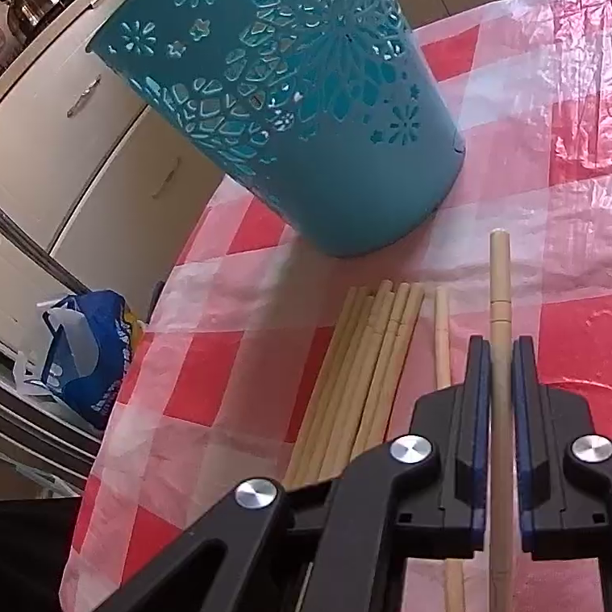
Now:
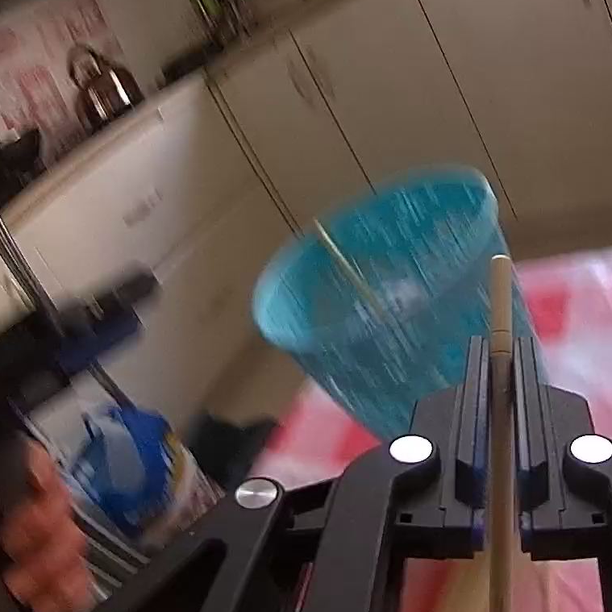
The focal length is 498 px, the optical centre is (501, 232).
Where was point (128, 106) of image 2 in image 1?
[59, 6]
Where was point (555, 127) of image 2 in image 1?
out of view
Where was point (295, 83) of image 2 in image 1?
out of view
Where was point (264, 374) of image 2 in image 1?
hidden
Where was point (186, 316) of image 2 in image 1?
[140, 195]
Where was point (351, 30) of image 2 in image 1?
out of view
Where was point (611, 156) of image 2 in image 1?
out of view
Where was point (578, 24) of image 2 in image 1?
out of view
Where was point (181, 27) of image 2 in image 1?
out of view
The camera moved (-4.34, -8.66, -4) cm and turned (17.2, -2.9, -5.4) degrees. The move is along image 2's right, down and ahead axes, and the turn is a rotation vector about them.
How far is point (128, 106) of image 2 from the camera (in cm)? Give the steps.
In image 1: (59, 6)
Lens distortion: too large to triangulate
Estimated depth ≈ 119.9 cm
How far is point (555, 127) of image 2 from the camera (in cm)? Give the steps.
In image 1: out of view, so can't triangulate
Estimated depth ≈ 107.8 cm
